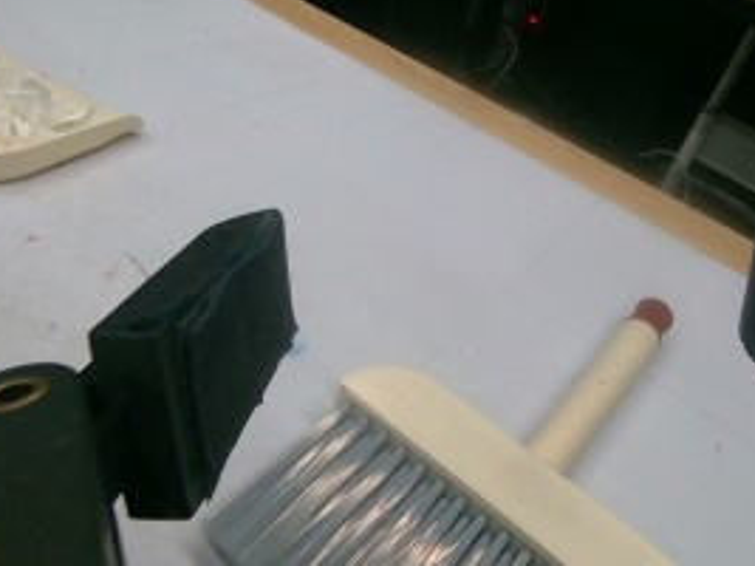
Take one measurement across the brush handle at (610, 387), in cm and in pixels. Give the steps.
True size: about 2.2 cm
Endpoints: (586, 369), (624, 398)
Size in the image = sqrt((624 - 586)^2 + (398 - 369)^2) = 48 px
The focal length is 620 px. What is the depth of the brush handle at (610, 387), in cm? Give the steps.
Depth = focal length * true size / size in the image = 620 * 2.2 / 48 = 28.4 cm
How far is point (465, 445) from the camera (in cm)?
23.5
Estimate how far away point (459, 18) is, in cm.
162.8
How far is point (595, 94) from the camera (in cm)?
193.4
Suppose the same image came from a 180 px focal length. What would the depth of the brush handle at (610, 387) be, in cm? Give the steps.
Depth = focal length * true size / size in the image = 180 * 2.2 / 48 = 8.3 cm
